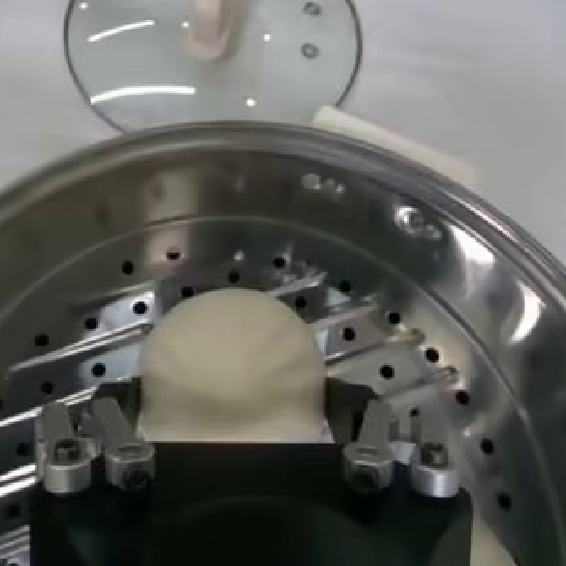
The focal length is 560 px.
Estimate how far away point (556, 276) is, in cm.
20.6
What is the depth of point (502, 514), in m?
0.235
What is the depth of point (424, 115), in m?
0.506
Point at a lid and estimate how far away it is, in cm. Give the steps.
Position in the image: (272, 0)
Edges: (66, 38), (359, 38)
Apparent span = 359 - 66 = 293 px
Actual span ≈ 27.3 cm
Distance = focal length · actual span / apparent span = 560 · 27.3 / 293 = 52.2 cm
